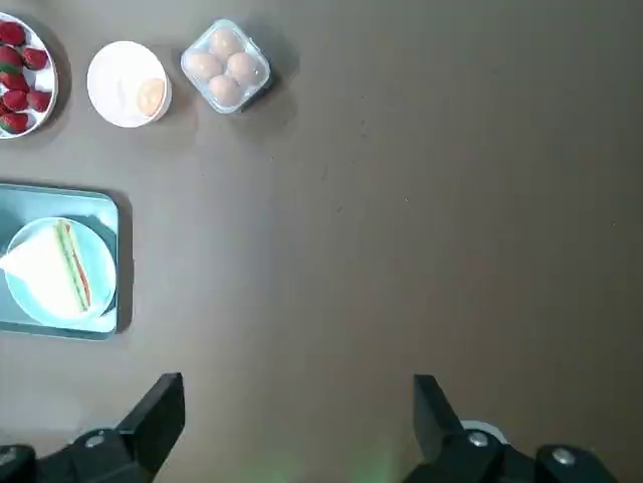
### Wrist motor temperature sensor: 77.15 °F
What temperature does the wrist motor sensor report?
The wrist motor sensor reports a temperature of 77.15 °F.

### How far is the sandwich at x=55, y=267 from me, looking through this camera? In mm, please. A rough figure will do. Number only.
583

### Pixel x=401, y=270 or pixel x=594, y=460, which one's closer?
pixel x=594, y=460

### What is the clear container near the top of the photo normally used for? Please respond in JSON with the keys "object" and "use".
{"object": "clear egg carton", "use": "holding and protecting eggs"}

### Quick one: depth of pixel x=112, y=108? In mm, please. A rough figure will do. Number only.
581

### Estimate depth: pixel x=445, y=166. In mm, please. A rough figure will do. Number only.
593

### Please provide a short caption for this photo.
Assorted food items before two robotic grippers

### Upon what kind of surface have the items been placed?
The items rest on a smooth, plain, greyish-brown surface.

